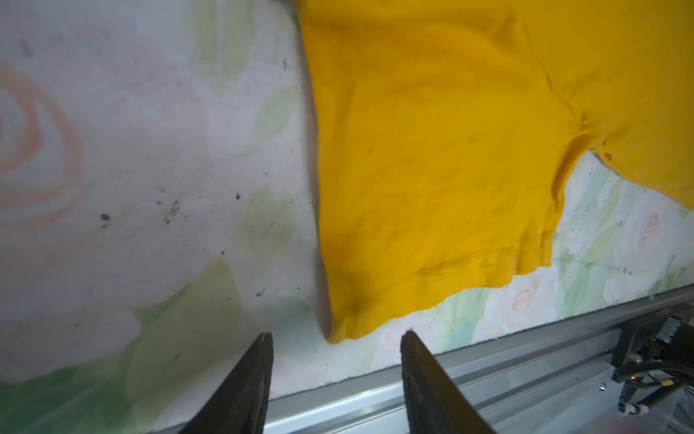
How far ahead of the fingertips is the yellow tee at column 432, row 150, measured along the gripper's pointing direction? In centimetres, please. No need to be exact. 5cm
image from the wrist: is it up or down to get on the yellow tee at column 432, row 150 Up
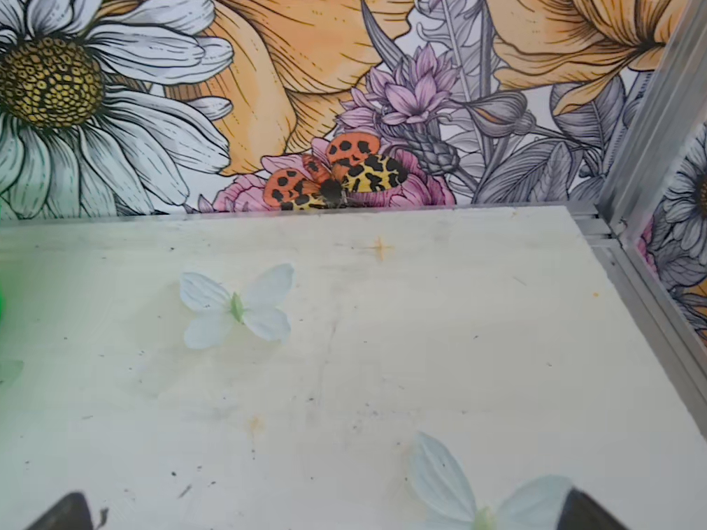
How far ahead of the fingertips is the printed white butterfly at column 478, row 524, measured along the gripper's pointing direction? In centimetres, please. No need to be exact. 12cm
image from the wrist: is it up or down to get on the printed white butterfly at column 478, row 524 Down
